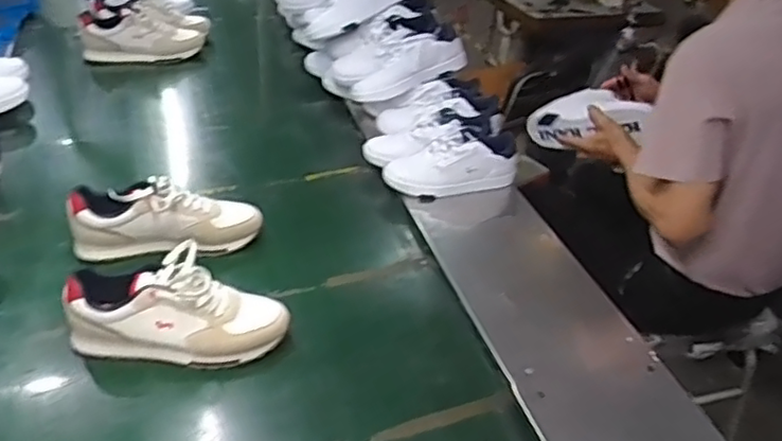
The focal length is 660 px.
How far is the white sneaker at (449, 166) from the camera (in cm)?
131.1
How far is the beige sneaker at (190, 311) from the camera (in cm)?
95.5
